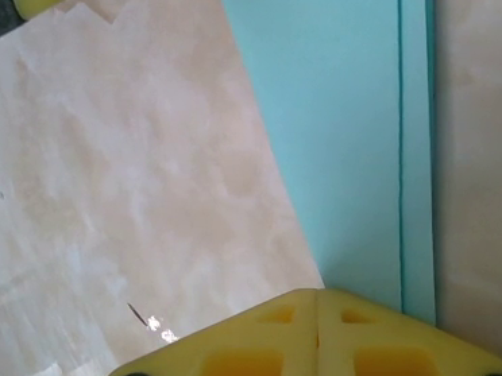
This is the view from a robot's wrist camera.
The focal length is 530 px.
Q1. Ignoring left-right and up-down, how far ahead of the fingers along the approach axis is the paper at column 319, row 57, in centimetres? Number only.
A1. 0.8

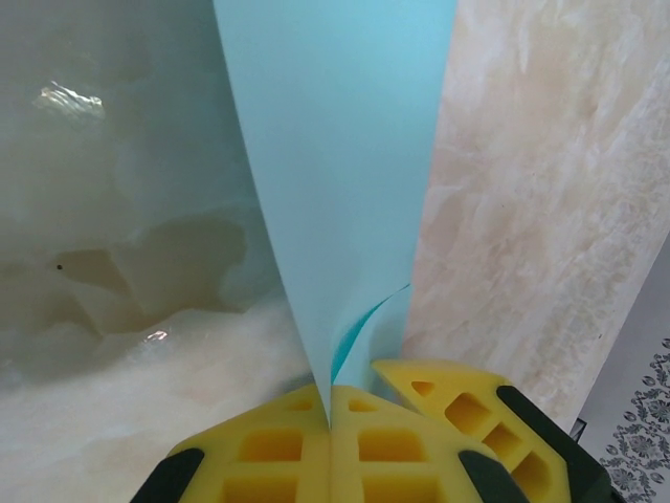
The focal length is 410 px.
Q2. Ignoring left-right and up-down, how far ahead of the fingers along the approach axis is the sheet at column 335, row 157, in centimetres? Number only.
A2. 3.8

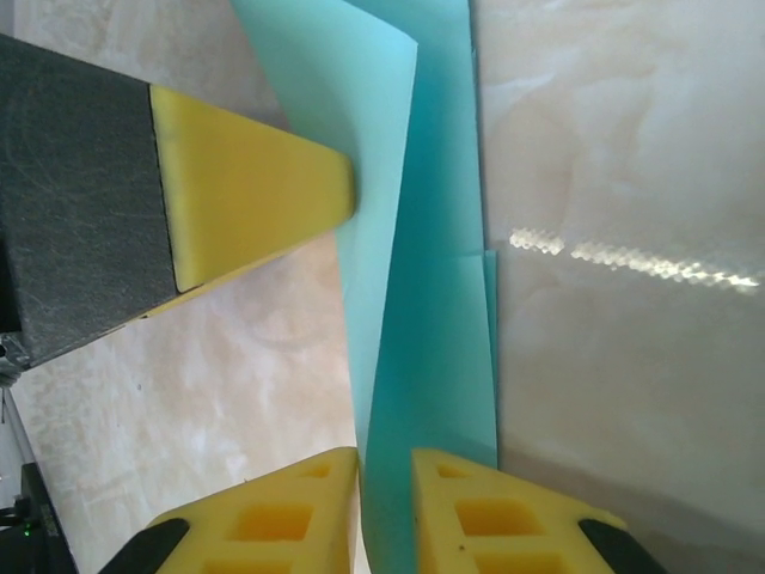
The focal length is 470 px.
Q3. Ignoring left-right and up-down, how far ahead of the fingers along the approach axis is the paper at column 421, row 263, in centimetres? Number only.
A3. 2.0

